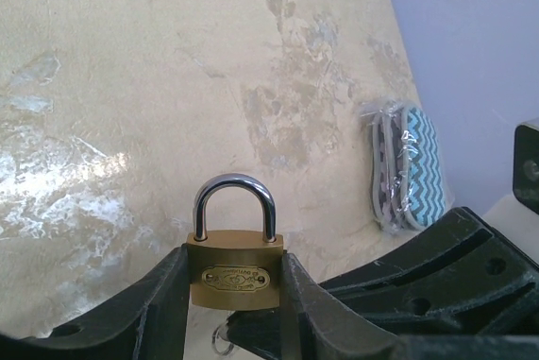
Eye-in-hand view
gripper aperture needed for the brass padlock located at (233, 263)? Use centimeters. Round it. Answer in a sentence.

For the brass padlock located at (233, 263), the width is 4 cm.

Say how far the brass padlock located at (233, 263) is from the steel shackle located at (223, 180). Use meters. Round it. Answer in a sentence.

Going straight from the brass padlock located at (233, 263) to the steel shackle located at (223, 180) covers 0.03 m.

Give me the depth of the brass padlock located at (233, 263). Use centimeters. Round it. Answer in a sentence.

Relative to the camera, the brass padlock located at (233, 263) sits at a depth of 14 cm.

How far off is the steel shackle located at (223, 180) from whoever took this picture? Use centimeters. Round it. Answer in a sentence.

The steel shackle located at (223, 180) sits 13 cm from the camera.

